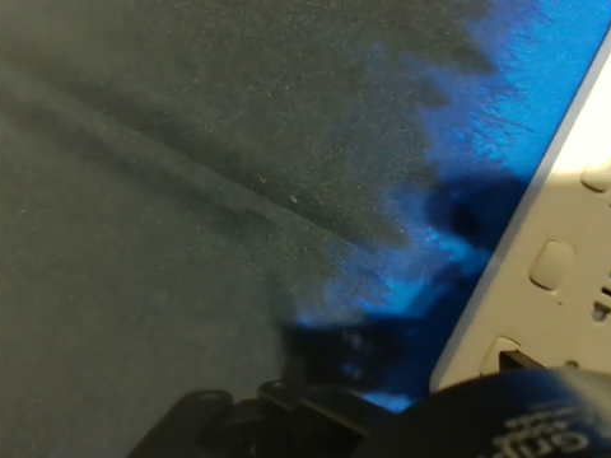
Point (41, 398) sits 27.0 cm from the camera.
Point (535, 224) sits 22.6 cm from the camera.
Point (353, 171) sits 25.5 cm from the camera.
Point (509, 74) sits 24.8 cm from the camera.
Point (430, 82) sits 25.1 cm from the camera.
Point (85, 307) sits 26.7 cm from the camera.
